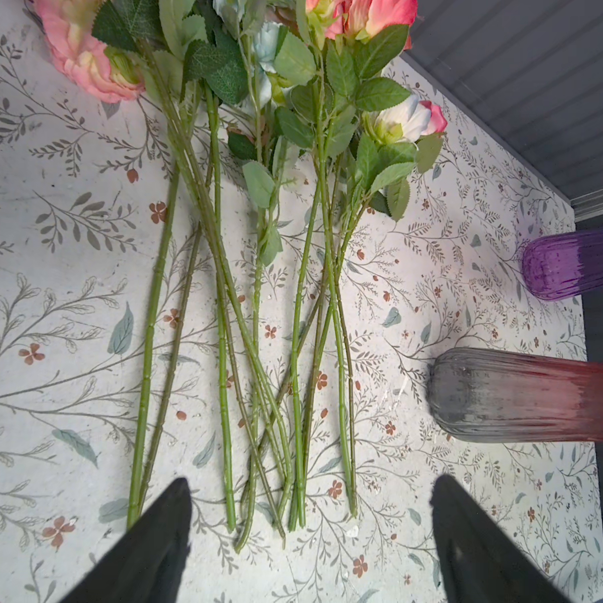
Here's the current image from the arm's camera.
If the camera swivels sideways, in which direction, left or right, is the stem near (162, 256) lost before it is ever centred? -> right
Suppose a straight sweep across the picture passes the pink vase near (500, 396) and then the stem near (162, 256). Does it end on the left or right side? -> left
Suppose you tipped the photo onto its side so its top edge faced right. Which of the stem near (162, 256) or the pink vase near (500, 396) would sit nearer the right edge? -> the stem
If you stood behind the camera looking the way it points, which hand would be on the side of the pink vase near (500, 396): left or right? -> right
